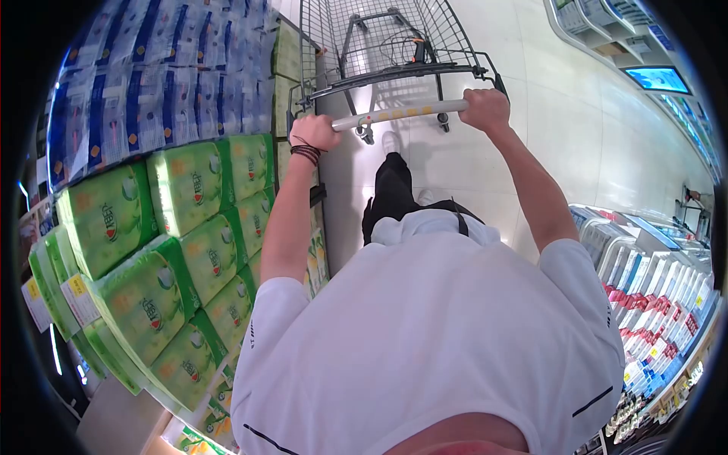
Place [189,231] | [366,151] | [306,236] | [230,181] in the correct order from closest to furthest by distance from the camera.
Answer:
[306,236]
[189,231]
[230,181]
[366,151]

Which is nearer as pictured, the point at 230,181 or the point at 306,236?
the point at 306,236

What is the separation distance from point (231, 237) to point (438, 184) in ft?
3.87

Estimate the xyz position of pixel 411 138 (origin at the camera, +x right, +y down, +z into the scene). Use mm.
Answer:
(236, -595, 1297)

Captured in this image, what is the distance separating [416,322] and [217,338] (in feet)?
2.08

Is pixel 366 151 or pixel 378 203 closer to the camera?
pixel 378 203

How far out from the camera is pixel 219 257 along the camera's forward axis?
561mm

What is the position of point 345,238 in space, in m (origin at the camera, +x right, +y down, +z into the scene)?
(-0.201, 0.007, 1.712)

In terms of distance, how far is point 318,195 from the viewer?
144.5cm

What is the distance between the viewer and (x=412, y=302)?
266 mm

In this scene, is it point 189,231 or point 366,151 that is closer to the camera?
point 189,231

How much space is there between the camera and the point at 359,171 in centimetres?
143.9

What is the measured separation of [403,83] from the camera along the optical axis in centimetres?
115.9

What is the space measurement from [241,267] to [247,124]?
0.49 metres

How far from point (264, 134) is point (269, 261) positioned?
1.983ft

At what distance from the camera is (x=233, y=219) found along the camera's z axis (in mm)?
626

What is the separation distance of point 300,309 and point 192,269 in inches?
15.20

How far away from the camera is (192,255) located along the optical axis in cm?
45.1

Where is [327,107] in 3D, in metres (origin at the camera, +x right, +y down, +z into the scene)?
(-0.259, -0.747, 1.177)

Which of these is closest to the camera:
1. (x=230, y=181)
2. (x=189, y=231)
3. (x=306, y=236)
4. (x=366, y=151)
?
(x=306, y=236)

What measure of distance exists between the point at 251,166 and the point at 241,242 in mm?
253

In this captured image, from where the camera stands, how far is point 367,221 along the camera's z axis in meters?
0.67

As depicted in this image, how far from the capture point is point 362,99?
4.021ft
